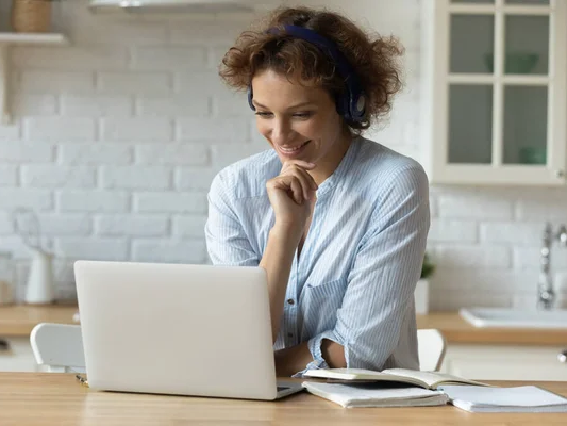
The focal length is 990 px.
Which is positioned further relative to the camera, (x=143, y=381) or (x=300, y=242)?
(x=300, y=242)

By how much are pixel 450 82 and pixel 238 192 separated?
5.05 ft

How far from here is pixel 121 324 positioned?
5.58 ft

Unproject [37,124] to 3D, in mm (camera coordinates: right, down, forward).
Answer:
(-965, -349, 3899)

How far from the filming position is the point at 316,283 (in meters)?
2.18

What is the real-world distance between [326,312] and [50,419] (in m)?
0.78

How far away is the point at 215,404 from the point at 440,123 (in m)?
2.15

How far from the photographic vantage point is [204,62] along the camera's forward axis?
3.91m

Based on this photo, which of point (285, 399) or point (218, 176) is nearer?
point (285, 399)

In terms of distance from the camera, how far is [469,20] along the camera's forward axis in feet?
11.8

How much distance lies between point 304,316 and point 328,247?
0.53ft

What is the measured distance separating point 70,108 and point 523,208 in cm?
183

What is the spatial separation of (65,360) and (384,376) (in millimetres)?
850

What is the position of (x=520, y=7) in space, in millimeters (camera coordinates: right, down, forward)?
(861, -743, 3594)

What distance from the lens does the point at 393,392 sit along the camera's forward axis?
172 cm

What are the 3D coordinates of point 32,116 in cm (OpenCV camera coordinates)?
(-99, -38, 390)

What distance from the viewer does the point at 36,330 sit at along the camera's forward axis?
222 centimetres

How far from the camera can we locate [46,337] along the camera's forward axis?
223cm

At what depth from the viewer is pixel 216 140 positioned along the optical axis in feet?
12.8

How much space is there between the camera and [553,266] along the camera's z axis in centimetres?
392

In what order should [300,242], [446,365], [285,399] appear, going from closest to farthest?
[285,399] < [300,242] < [446,365]

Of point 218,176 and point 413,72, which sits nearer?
point 218,176

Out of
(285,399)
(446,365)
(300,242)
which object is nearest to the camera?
(285,399)
